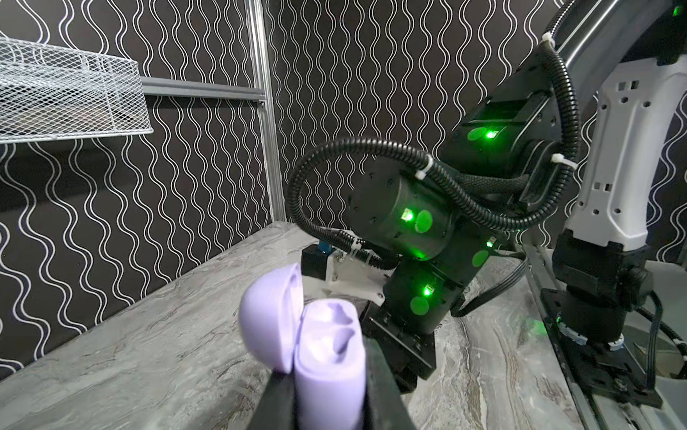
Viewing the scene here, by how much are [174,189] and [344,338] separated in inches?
26.79

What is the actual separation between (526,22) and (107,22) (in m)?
0.816

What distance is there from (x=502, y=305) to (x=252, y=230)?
0.705m

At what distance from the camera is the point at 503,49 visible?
558mm

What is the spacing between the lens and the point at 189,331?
0.438 metres

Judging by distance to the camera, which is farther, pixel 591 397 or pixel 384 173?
pixel 591 397

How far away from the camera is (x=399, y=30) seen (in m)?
0.625

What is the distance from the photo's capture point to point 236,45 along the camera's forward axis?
2.412 feet

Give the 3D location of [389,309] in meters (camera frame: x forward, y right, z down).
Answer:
(0.235, 0.040, 0.077)

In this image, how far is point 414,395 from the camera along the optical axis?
1.077 feet

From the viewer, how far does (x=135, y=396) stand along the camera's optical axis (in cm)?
33.5

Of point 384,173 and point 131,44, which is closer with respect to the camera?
point 384,173

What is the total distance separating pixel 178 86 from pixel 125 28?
123 millimetres

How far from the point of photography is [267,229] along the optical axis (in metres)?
0.843

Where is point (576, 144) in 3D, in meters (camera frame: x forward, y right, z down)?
(0.188, 0.162, -0.047)

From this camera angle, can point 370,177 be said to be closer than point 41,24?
Yes

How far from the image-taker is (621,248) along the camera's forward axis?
31.1cm
